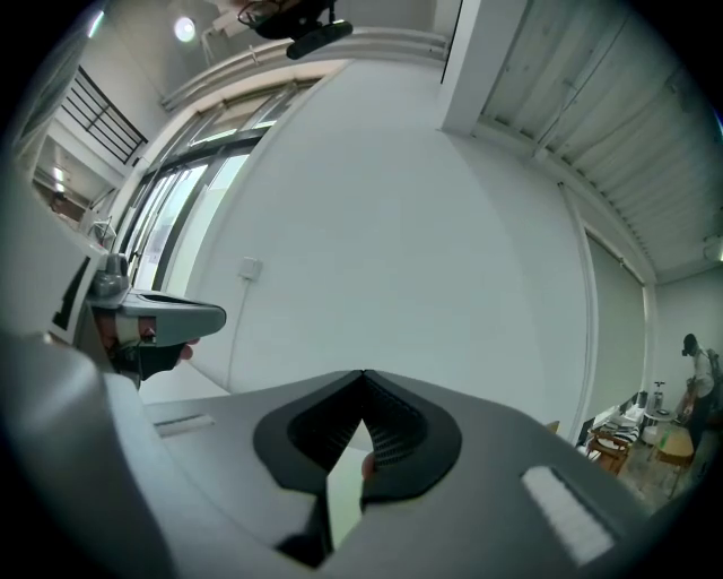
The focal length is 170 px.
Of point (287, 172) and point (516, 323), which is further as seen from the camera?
point (287, 172)

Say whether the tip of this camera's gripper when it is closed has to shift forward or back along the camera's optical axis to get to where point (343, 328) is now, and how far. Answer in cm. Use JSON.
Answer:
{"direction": "forward", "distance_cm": 49.2}

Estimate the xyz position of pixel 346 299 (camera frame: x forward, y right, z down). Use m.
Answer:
(0.620, -0.058, 0.045)

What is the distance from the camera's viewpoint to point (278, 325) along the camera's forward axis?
0.608 metres

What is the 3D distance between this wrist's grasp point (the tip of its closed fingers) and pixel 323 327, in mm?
521

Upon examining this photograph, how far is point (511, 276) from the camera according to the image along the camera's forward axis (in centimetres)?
61.6

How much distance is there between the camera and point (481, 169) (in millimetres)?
745

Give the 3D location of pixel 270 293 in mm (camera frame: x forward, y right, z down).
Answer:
(636, -367, 27)

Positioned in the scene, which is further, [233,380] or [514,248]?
[514,248]

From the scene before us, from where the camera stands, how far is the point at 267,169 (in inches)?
30.69

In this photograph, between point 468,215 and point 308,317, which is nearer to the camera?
point 308,317

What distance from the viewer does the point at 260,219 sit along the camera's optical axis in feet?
2.323

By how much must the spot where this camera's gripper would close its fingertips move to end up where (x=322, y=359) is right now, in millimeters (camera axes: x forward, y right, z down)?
(468, -134, 205)

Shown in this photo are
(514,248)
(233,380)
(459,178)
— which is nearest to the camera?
(233,380)

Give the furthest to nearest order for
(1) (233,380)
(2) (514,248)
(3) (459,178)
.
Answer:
(3) (459,178)
(2) (514,248)
(1) (233,380)

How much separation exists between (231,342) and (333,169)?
92.9 cm

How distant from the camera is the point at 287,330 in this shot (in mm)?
602

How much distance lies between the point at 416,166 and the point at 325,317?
0.840 meters

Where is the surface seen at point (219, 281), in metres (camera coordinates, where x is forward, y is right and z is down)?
(0.651, -0.654, -0.027)

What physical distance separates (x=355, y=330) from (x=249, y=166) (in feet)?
3.616

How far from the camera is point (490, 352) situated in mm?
554

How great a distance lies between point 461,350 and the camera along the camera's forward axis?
22.15 inches

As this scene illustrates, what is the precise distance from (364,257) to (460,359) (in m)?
0.532

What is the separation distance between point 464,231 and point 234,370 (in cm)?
114.3

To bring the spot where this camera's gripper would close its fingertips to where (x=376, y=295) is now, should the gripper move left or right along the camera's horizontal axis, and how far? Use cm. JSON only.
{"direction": "right", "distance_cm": 6.1}

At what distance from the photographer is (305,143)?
2.659 feet

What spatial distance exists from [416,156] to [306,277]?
33.01 inches
